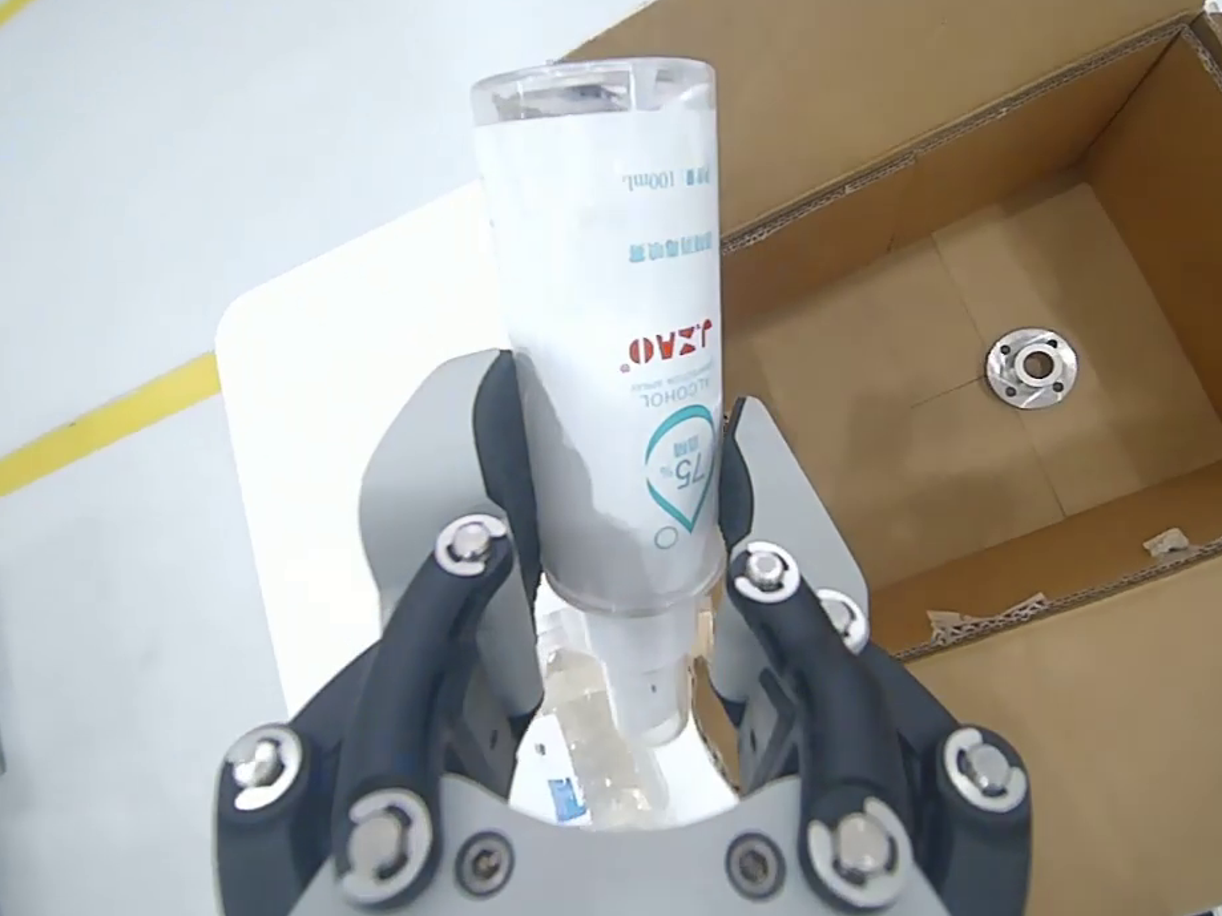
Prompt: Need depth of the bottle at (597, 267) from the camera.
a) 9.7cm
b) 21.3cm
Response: a) 9.7cm

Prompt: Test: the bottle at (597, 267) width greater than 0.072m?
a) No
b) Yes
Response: a) No

